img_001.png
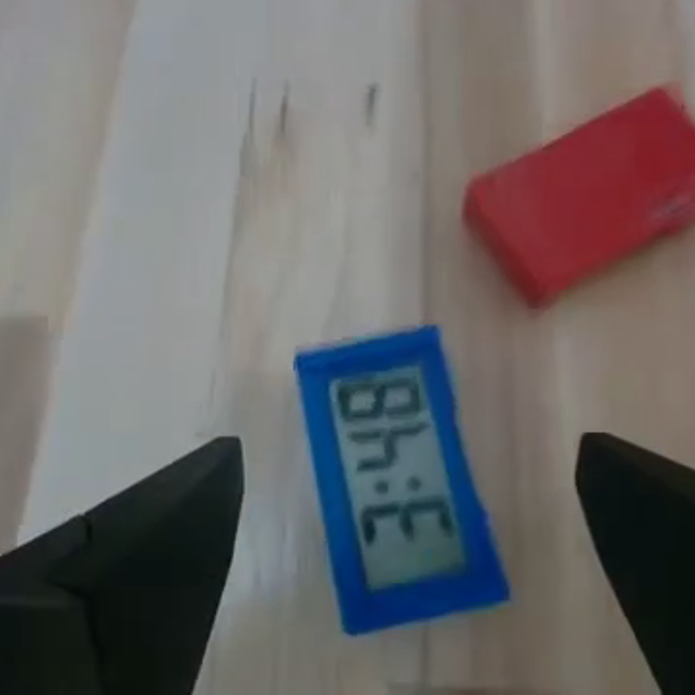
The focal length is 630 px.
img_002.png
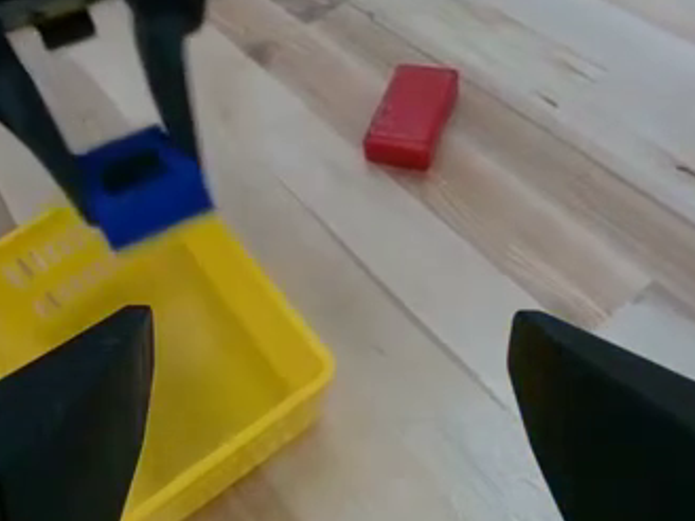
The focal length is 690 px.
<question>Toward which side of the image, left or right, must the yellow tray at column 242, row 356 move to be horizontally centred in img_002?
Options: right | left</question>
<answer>right</answer>
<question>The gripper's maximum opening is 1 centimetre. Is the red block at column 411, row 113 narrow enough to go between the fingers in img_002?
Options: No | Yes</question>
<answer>No</answer>
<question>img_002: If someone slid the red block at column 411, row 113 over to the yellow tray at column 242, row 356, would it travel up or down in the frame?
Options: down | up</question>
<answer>down</answer>
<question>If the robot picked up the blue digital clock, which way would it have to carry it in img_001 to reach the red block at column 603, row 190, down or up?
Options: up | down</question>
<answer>up</answer>
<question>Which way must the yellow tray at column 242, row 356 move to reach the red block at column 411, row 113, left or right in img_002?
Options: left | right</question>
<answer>right</answer>
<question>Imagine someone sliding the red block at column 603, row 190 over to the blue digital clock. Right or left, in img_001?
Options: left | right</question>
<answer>left</answer>
